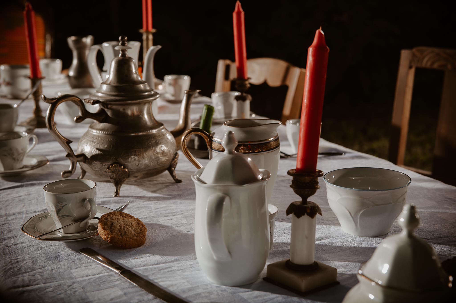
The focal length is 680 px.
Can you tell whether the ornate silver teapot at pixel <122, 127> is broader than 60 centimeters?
No.
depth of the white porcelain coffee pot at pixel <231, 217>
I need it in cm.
76.7 centimeters.
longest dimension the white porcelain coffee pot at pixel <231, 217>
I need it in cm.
17.6 centimeters.
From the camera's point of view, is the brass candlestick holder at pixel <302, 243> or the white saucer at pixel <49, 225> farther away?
The white saucer.
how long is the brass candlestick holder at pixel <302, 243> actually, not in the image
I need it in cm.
14.0 centimeters.
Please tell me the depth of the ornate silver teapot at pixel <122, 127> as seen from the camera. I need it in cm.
110.5 centimeters.
